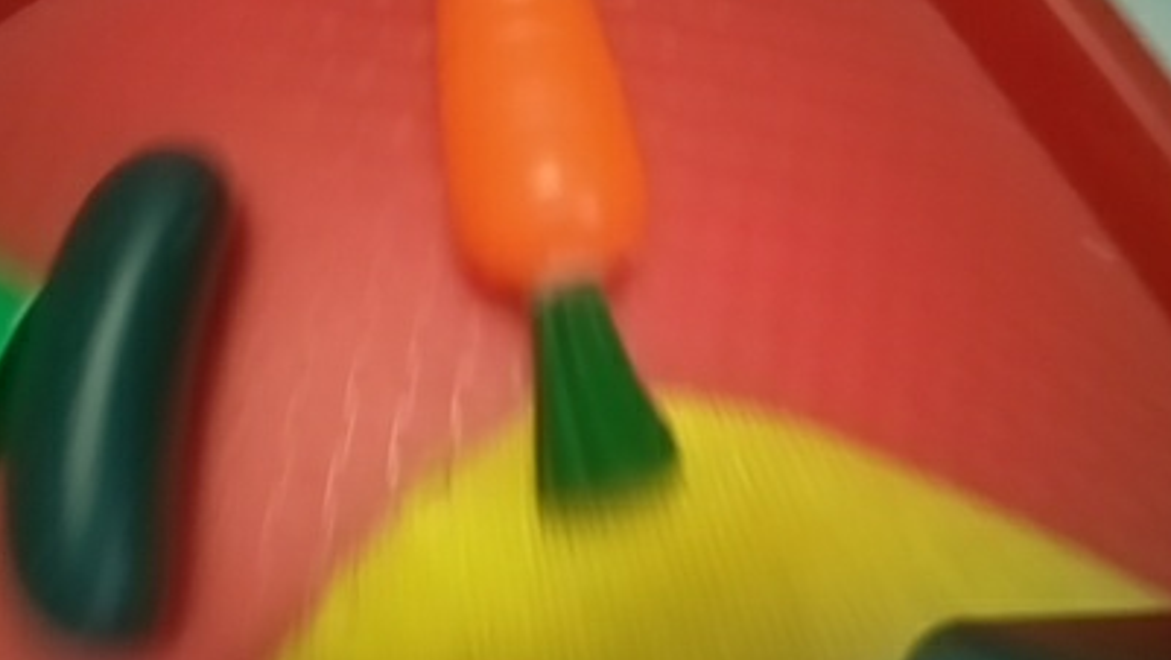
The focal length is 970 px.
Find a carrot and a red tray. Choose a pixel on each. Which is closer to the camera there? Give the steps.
Carrot: at (547, 185), depth ~ 13.1 cm
Red tray: at (950, 235), depth ~ 16.3 cm
Comparison: 13.1 < 16.3
Closer to the camera: carrot
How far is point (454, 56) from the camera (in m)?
0.141
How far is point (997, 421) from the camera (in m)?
0.159
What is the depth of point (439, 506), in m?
0.139
